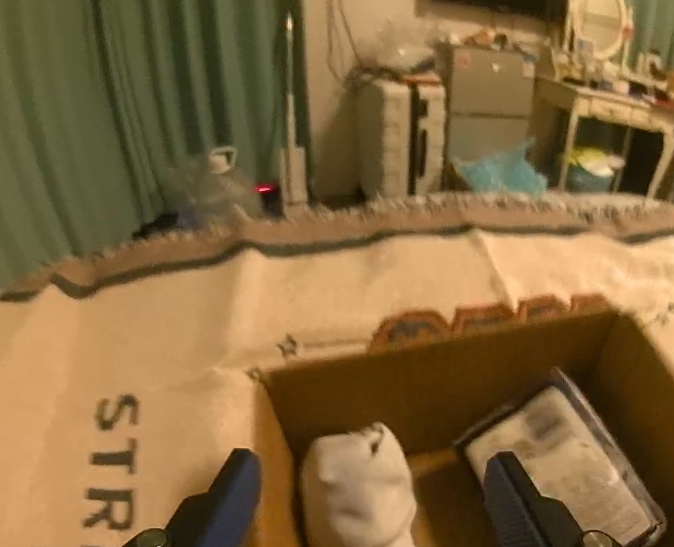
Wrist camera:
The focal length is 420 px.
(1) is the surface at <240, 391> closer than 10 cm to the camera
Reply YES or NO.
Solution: NO.
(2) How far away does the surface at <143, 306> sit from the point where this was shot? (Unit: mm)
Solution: 375 mm.
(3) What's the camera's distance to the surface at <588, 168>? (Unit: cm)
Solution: 171.9 cm.
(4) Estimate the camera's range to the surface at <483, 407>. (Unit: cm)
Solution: 23.6 cm.
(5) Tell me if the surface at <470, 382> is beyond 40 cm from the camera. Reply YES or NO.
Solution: NO.
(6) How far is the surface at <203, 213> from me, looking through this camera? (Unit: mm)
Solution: 1527 mm.
